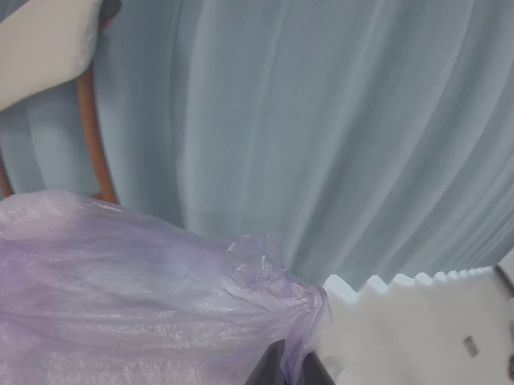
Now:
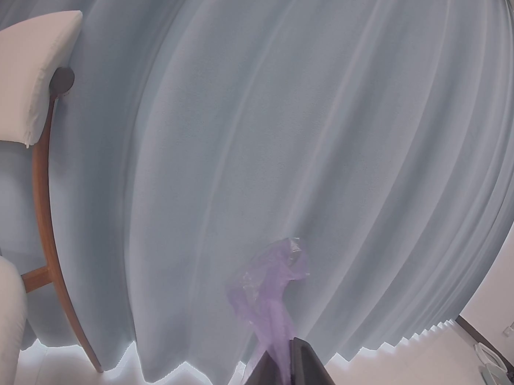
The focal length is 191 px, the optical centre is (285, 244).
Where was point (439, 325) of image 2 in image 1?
[478, 270]
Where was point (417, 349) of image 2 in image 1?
[453, 289]
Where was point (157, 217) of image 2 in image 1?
[209, 117]
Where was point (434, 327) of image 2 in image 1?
[473, 270]
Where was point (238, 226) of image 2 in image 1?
[287, 125]
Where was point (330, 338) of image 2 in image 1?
[371, 256]
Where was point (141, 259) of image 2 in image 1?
[195, 158]
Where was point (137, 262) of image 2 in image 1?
[191, 161]
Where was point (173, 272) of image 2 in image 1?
[224, 176]
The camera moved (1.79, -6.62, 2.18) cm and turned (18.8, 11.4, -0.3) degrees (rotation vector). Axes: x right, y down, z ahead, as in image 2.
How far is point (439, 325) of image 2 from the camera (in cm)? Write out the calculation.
Same point in image 1: (478, 270)
Lens distortion: too large to triangulate
Estimated depth ≈ 137.6 cm
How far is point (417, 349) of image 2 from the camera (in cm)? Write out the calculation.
Same point in image 1: (453, 289)
Lens distortion: too large to triangulate
Estimated depth ≈ 101.3 cm
